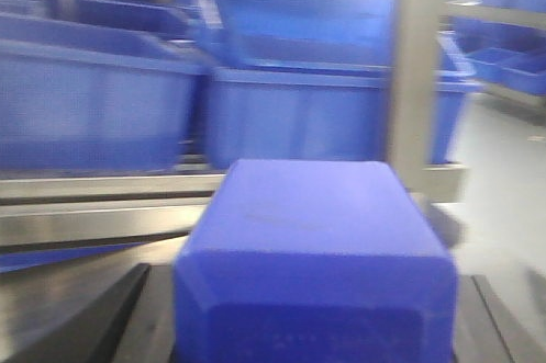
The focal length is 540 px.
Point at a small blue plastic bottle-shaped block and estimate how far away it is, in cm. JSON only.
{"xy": [315, 279], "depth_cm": 7.8}
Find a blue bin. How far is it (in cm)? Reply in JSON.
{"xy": [59, 95], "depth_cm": 69.0}
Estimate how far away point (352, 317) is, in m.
0.078
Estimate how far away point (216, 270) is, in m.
0.077
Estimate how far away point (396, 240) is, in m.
0.081
